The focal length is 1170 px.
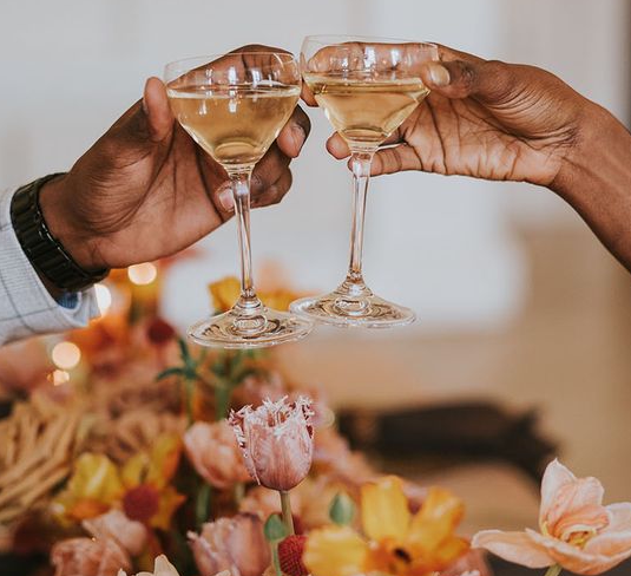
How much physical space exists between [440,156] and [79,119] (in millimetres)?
4621

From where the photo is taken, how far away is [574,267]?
7.76 m

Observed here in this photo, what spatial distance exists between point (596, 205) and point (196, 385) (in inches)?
17.0

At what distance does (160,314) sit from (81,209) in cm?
71

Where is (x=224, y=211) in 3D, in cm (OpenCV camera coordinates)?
(-8, -7, 108)

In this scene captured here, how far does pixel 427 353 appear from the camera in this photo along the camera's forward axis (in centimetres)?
529

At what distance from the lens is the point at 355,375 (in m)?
2.27

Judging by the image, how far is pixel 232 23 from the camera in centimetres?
550

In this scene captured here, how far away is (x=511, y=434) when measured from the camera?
1847mm

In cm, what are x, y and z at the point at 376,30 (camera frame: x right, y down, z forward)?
(28, -118, 541)

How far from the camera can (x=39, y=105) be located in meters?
5.42

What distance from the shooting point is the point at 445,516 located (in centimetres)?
58

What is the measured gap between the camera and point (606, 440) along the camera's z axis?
4121mm

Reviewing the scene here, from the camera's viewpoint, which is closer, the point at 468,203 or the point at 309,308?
the point at 309,308

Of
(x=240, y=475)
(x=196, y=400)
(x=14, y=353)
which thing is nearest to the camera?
(x=240, y=475)

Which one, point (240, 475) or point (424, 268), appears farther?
point (424, 268)

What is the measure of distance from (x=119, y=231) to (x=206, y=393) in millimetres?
201

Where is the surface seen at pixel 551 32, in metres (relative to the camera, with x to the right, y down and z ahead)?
(1.75, -1.90, 8.79)

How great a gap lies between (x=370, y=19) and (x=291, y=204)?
0.94 m

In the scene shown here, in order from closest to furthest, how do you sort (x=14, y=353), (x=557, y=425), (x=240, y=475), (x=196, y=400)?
(x=240, y=475) < (x=196, y=400) < (x=14, y=353) < (x=557, y=425)

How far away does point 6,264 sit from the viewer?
110 cm

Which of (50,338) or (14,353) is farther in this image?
(50,338)

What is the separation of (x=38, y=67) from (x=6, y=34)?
7.9 inches
